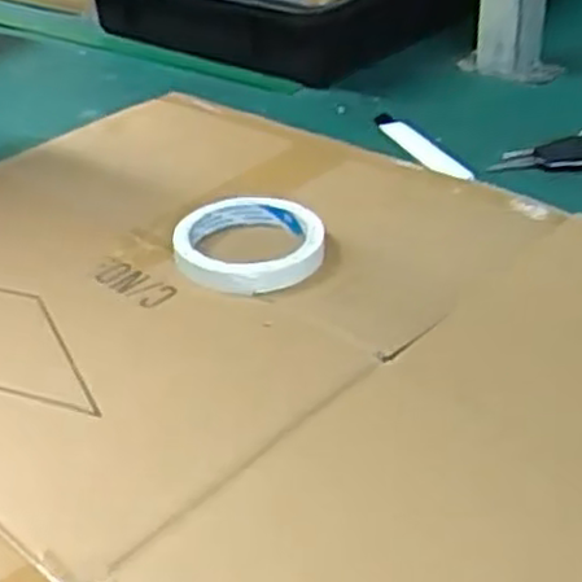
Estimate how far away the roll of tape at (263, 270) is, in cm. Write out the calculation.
Endpoints: (172, 246), (325, 246)
Physical size ≈ 10.0 cm
Apparent size = 325 - 172 = 153 px
Focal length ≈ 900 px
Distance from the camera = focal length * physical size / apparent size = 900 * 10.0 / 153 = 58.8 cm
